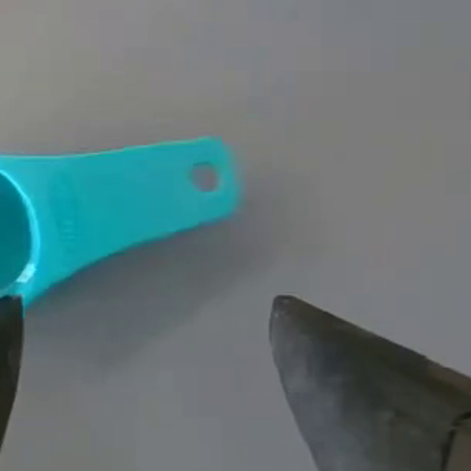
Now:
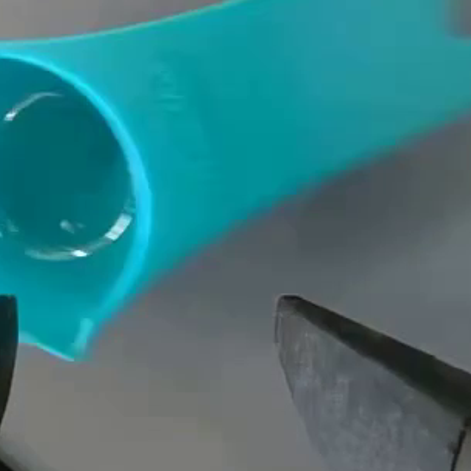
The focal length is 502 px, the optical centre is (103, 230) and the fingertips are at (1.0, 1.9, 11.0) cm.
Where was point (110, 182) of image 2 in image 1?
[16, 253]
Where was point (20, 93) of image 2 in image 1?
out of view
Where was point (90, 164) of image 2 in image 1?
[8, 239]
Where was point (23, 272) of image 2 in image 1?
out of view
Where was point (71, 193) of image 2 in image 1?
out of view
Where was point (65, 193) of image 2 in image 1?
out of view
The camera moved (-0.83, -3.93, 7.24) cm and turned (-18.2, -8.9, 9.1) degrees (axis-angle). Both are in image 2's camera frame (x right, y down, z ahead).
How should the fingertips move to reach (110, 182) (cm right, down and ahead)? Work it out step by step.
Match in image 1: (16, 253)
Lens distortion: small
Without the rotation = (16, 253) rotated by (18.2, 8.9, -9.1) degrees = (85, 99)
Shift in y = 99 - 182 = -83 px
Pixels from centre = 99 - 230 = -131 px
Depth = (focal length * move down - pixels from centre * move ahead) / shift = (502 * (-3.93) - (-131) * 7.24) / (-83) = (-1972.86 - (-948.44)) / (-83) = -1024.42 / (-83) = 12.3 cm
Right of the camera = (x - centre x) * depth / focal length = (110 - 103) * 12.3 / 502 = 0.2 cm
Down from the camera = (y - centre y) * depth / focal length = (182 - 230) * 12.3 / 502 = -1.2 cm
Offset = (right, down, depth) - fingertips = (0.2, -1.2, 12.3) - (1.0, 1.9, 11.0) = (-0.8, -3.1, 1.3) cm
Between the fingers? no
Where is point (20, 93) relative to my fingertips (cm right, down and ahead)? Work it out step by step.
Match in image 1: out of view, so can't triangulate
Depth ~ 11.2 cm
Right of the camera = (x - centre x) * depth / focal length = (20 - 103) * 11.2 / 502 = -1.9 cm
Down from the camera = (y - centre y) * depth / focal length = (93 - 230) * 11.2 / 502 = -3.1 cm
Offset = (right, down, depth) - fingertips = (-1.9, -3.1, 11.2) - (1.0, 1.9, 11.0) = (-2.9, -5.0, 0.2) cm
Between the fingers? no
